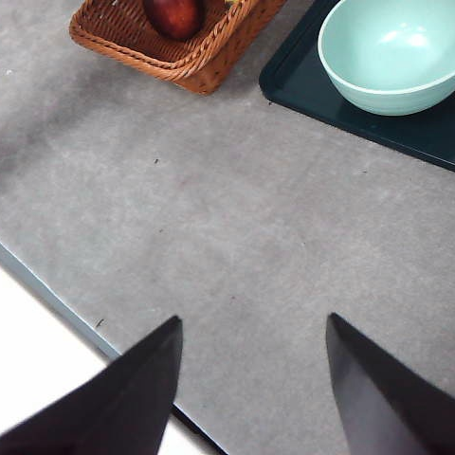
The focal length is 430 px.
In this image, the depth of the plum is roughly 0.428 meters.
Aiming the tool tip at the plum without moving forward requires 0.077 meters to the left and 0.114 meters up.
